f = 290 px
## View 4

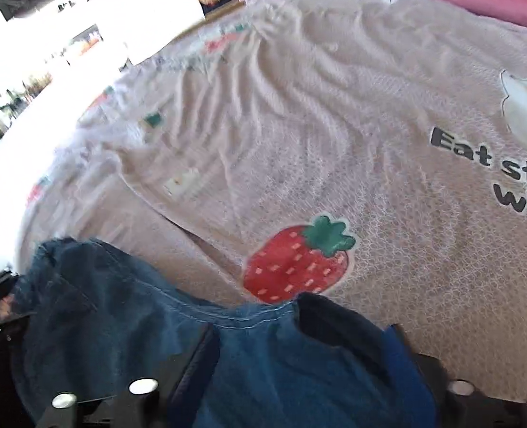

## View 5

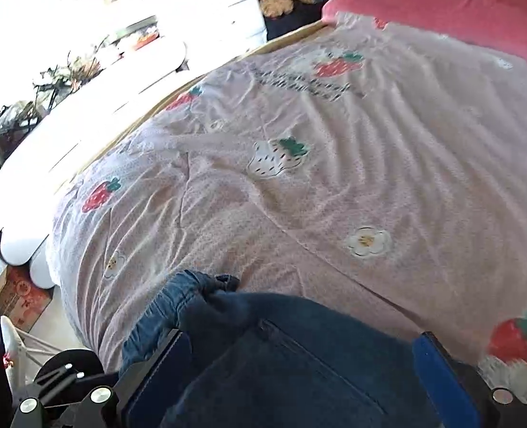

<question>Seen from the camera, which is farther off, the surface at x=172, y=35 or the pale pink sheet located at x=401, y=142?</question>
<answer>surface at x=172, y=35</answer>
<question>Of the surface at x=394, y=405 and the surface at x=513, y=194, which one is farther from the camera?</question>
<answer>surface at x=513, y=194</answer>
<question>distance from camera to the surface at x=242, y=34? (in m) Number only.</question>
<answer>1.363</answer>
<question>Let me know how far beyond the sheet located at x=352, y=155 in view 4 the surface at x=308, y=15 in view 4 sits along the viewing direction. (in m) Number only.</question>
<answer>0.217</answer>
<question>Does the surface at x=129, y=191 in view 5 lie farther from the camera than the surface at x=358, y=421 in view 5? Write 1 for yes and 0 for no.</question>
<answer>1</answer>
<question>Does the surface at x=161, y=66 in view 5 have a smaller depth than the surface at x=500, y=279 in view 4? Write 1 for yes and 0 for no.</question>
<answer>0</answer>
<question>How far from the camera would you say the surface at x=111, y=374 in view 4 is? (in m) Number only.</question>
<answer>0.154</answer>
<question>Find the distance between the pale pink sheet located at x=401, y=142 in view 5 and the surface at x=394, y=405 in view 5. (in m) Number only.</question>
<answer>0.259</answer>
